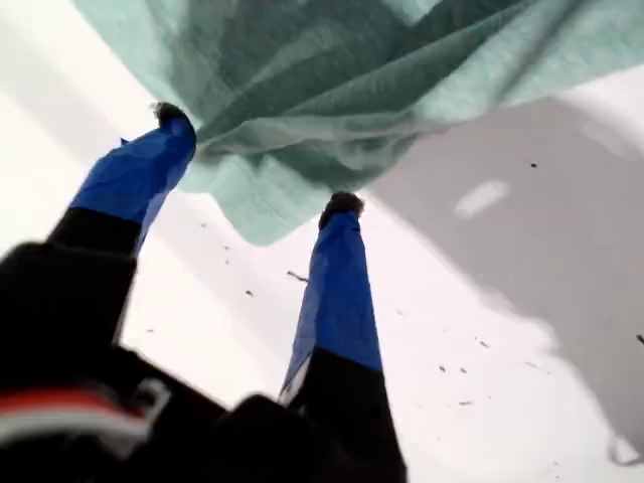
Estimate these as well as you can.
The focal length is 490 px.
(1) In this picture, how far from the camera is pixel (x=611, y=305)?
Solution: Maybe 17.7 cm.
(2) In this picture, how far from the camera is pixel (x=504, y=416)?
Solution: Maybe 24.2 cm.
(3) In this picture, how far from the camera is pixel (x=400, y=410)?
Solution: Maybe 26.9 cm.
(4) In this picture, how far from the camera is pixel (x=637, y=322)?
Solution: Maybe 17.9 cm.
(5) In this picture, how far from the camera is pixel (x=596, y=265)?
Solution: Maybe 16.8 cm.
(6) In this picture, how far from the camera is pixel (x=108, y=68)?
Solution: Maybe 17.6 cm.
